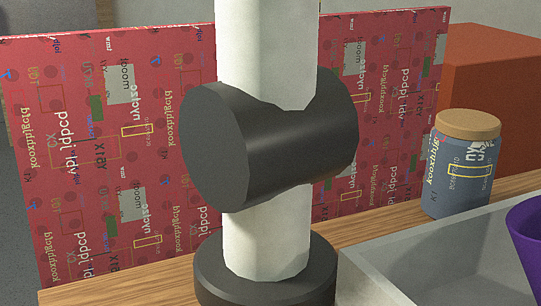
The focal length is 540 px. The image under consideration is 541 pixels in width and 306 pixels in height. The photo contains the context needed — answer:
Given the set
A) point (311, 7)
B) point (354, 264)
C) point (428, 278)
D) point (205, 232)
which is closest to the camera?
point (311, 7)

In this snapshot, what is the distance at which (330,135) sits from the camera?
17.35 inches

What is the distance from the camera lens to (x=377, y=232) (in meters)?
0.62

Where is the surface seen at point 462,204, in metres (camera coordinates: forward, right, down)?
(0.619, 0.222, 0.059)

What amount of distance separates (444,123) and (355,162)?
0.49 m

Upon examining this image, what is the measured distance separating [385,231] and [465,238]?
12.2 centimetres

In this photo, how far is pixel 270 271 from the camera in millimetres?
478

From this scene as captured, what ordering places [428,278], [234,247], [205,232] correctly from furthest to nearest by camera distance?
[205,232]
[428,278]
[234,247]

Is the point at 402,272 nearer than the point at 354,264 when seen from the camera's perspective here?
No

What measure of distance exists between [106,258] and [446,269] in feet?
2.02

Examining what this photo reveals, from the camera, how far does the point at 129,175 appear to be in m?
0.89

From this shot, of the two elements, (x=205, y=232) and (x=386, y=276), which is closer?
(x=386, y=276)

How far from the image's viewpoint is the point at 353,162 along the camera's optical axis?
1.08 m

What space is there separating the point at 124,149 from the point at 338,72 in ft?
1.33

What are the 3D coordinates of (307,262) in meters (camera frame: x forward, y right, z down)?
(0.509, 0.035, 0.105)

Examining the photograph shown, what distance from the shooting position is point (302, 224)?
47.7 cm

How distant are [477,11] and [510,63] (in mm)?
967

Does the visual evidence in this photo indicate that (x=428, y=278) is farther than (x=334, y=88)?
Yes

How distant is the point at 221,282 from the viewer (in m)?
0.48

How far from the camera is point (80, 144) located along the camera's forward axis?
834 mm

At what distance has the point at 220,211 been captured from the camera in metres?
0.45

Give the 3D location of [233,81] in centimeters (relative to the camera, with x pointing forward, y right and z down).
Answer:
(41.7, -2.9, -5.6)

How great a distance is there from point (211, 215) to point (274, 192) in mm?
573
